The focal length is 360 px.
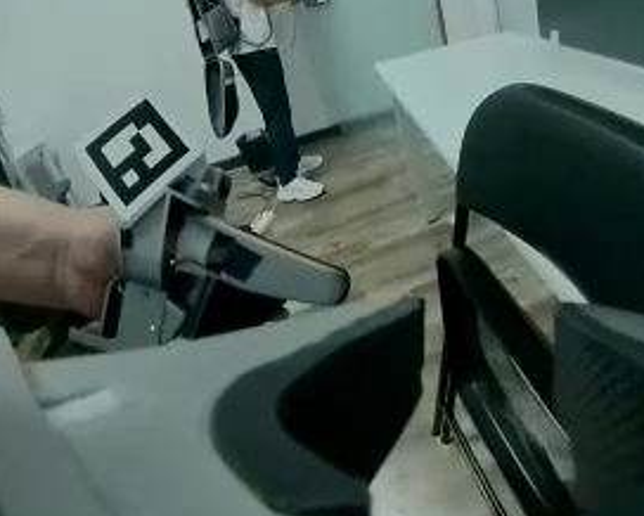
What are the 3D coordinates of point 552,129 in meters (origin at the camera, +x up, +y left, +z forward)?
(0.091, -0.169, 0.218)

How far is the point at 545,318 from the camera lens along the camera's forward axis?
3.401 ft

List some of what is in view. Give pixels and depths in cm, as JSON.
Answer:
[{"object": "person", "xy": [237, 31], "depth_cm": 166.2}]

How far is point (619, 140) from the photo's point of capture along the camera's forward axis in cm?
15.9

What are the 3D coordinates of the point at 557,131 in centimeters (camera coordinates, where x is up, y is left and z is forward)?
(8.7, -17.0, 21.3)

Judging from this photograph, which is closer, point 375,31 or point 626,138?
point 626,138

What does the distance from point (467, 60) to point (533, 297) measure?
84.2cm

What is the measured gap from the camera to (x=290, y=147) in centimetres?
212.0

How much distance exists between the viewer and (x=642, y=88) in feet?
1.498

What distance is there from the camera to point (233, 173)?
2827 mm

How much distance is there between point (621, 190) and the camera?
165 mm

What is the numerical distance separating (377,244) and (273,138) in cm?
90.9

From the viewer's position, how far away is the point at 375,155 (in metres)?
2.279

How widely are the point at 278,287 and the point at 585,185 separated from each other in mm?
217

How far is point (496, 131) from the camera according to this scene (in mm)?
303

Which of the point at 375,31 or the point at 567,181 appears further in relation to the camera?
the point at 375,31

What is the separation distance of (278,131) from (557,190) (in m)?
1.970

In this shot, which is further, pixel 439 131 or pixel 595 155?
pixel 439 131
